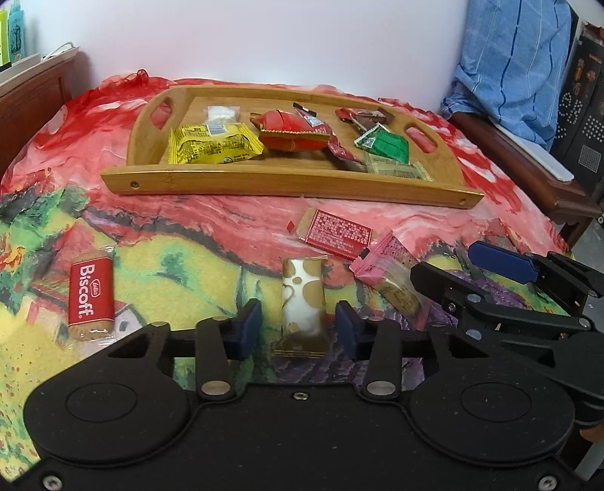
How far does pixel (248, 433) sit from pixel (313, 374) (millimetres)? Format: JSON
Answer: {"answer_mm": 110}
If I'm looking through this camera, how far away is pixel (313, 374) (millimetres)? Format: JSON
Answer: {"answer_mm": 148}
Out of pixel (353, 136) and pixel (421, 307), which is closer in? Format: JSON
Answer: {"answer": "pixel (421, 307)"}
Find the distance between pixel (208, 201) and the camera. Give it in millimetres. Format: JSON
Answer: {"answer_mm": 219}
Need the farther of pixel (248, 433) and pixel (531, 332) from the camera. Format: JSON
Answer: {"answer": "pixel (531, 332)"}
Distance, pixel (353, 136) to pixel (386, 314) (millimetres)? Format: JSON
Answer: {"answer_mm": 240}
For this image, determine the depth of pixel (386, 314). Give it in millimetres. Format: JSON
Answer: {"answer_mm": 180}
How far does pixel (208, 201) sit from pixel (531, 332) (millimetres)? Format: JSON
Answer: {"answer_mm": 229}
